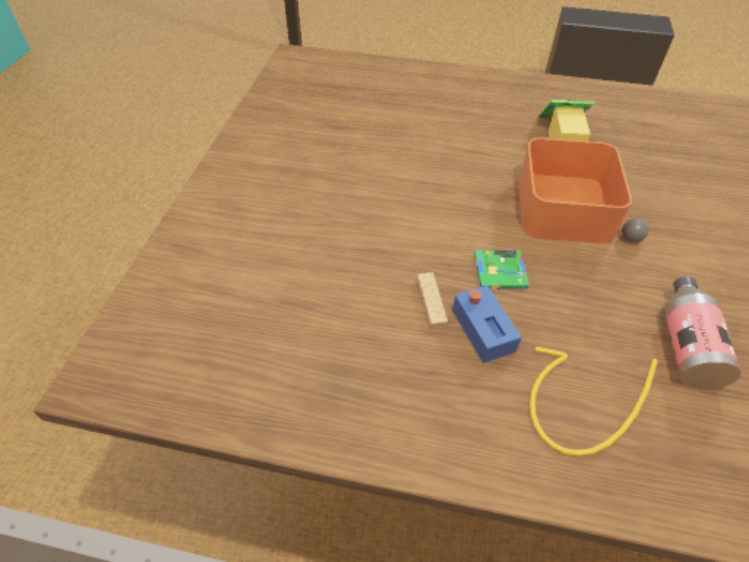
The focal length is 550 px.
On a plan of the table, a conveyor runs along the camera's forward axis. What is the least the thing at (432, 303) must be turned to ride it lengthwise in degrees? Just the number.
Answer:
10
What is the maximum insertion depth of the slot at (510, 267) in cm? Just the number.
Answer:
0.4
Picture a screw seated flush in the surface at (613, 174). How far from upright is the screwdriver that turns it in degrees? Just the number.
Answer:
90
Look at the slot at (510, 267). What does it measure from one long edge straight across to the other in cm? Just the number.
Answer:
2.5
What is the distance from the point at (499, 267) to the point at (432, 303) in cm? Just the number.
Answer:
13.5
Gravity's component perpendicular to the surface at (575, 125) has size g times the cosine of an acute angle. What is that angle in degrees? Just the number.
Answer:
0
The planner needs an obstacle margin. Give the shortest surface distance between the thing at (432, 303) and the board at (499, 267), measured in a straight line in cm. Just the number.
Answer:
6.8
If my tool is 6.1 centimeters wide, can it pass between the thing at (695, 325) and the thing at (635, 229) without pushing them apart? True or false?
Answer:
true
